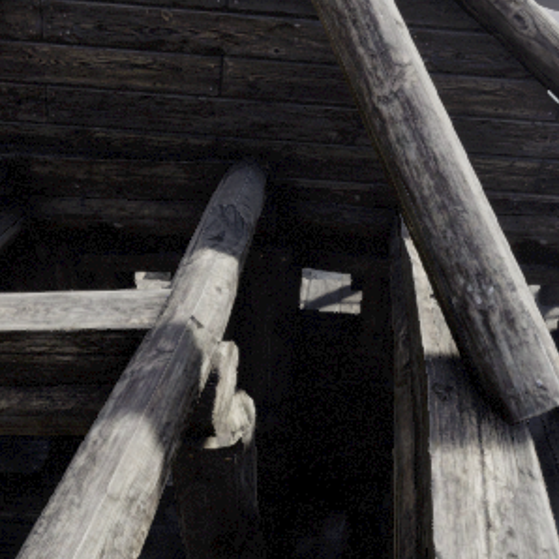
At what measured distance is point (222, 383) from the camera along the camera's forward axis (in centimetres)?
374

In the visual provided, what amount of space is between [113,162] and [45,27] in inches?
47.2

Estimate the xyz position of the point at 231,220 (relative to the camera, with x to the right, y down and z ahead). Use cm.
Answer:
(-33, -46, 464)

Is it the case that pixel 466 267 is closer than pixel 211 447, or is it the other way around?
pixel 466 267

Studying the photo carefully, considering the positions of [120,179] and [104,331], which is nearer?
[104,331]

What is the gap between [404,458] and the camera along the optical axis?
3.25 m

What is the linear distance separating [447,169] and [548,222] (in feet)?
10.4

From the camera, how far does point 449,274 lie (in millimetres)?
2900

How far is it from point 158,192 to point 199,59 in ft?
4.21

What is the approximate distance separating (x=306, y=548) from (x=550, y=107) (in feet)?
19.3

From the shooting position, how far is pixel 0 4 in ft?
17.2

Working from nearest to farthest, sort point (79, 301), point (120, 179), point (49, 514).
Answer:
point (49, 514) < point (79, 301) < point (120, 179)

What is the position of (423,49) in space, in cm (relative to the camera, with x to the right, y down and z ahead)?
(122, -196, 485)

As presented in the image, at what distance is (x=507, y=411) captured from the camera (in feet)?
9.02

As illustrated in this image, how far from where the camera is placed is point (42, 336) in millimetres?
3523

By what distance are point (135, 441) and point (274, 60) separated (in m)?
3.52

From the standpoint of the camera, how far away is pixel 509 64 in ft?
15.7

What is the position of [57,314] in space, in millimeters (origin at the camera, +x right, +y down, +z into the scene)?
(-1193, 174, 3628)

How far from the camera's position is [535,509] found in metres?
2.39

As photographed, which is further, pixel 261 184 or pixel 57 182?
pixel 57 182

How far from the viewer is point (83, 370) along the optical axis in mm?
3650

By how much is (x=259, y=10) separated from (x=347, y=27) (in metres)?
2.00

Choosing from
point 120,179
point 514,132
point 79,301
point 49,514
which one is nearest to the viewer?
point 49,514
